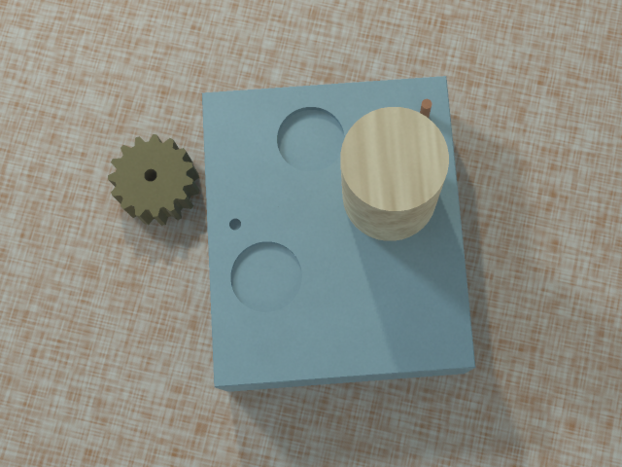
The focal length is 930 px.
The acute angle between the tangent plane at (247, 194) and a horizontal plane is 0°.
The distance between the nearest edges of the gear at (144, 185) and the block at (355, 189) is 1cm.
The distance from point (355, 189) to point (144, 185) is 15cm.
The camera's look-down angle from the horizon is 78°.
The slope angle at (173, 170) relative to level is 0°.
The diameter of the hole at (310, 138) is 4cm.
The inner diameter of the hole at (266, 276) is 4cm.
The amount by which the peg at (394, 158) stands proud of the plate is 7cm.
